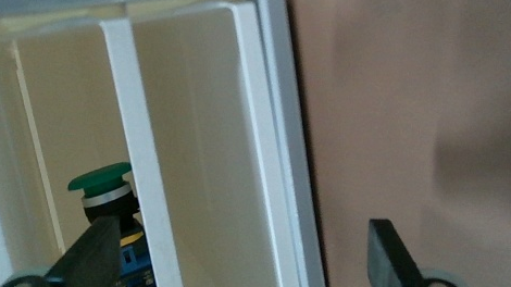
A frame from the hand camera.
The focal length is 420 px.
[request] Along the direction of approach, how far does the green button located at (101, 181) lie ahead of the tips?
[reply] 8.8 cm more.
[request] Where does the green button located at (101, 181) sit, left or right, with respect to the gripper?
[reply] Going by the photo, left.
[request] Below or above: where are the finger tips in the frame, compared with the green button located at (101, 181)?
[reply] The finger tips appear below the green button located at (101, 181) in the frame.
